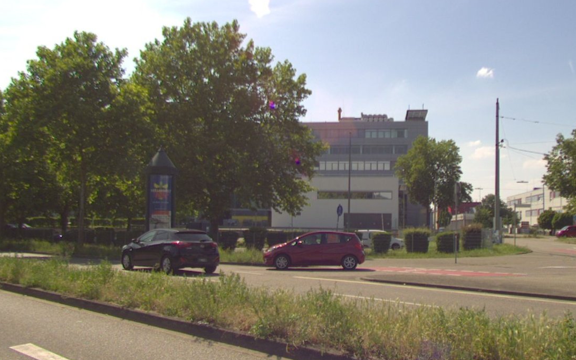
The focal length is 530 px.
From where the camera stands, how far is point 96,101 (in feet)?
106

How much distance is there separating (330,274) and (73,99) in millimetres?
18972

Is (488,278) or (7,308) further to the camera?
(488,278)

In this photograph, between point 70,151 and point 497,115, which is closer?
point 70,151

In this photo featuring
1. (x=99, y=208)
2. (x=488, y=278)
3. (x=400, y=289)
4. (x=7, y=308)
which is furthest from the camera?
(x=99, y=208)

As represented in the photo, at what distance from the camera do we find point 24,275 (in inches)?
461

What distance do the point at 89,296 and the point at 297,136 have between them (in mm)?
29144

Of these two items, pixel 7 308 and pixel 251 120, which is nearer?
pixel 7 308

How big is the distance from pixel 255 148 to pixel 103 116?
949 cm

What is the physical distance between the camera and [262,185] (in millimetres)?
35716

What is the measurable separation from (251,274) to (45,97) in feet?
58.0

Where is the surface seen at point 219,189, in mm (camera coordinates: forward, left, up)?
(34465, 4380, -638)

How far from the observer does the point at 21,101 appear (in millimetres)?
31385

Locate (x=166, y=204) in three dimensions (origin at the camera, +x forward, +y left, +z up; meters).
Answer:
(26.35, 5.93, -1.22)

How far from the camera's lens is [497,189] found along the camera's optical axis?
3556cm

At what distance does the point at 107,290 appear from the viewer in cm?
950

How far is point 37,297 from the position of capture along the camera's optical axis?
34.0 feet

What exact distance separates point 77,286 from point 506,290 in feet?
31.9

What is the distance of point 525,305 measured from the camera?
10085mm

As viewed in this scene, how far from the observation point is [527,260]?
26.6 metres

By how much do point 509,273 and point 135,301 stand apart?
15.1 metres

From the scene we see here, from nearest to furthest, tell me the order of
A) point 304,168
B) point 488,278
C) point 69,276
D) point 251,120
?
point 69,276 → point 488,278 → point 251,120 → point 304,168

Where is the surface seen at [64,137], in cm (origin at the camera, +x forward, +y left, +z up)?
(3156, 1290, 235)
